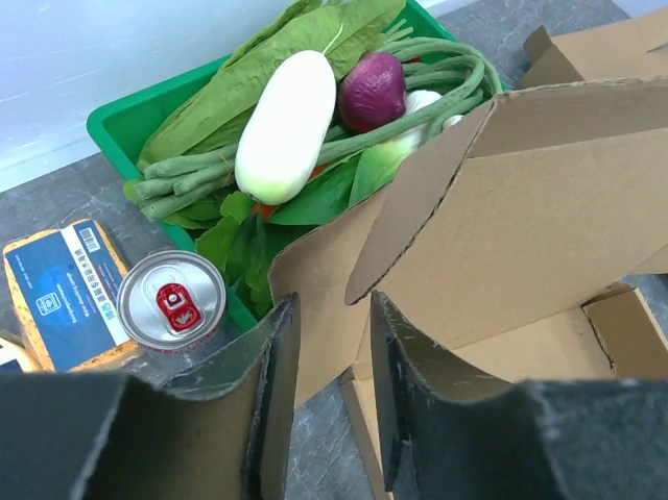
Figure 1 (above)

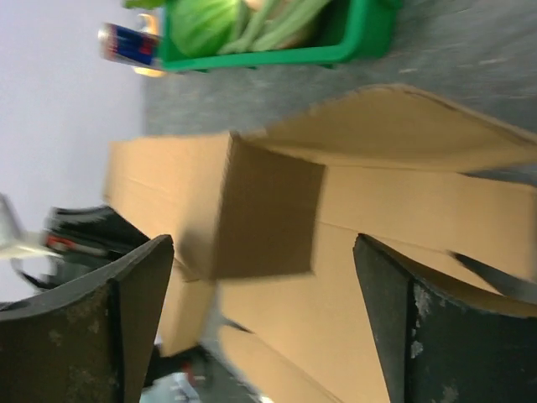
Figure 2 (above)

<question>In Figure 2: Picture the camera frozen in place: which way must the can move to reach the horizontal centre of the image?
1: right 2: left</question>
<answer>1: right</answer>
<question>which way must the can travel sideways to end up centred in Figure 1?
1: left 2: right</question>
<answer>2: right</answer>
